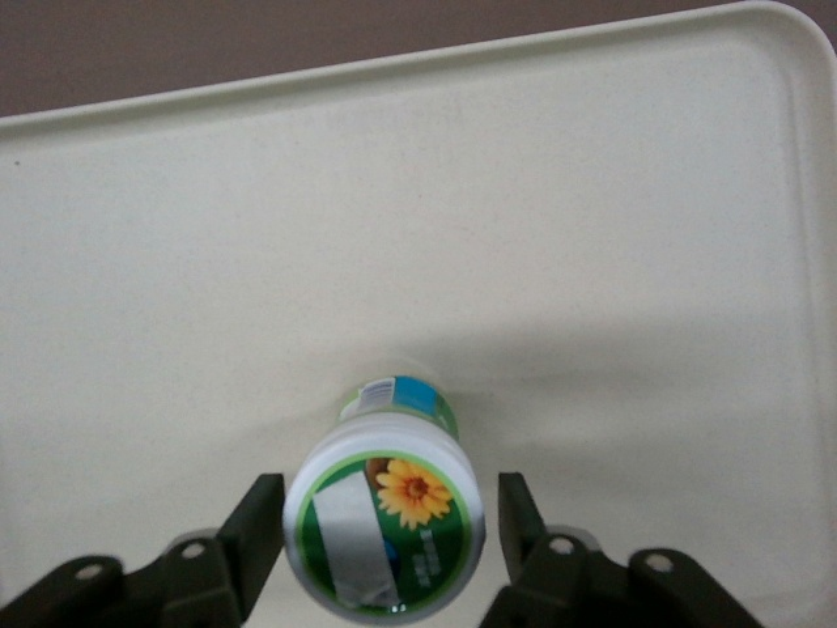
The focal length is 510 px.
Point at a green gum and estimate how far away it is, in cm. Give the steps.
Position in the image: (389, 523)
Endpoints: (284, 538), (474, 475)
Size in pixels = √((474 − 284)² + (538 − 475)²) = 200 px
True size ≈ 5.4 cm
Depth = focal length × true size / size in pixels = 510 × 5.4 / 200 = 13.8 cm
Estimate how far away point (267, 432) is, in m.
0.217
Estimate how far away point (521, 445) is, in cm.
21.9
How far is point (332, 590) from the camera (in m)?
0.135
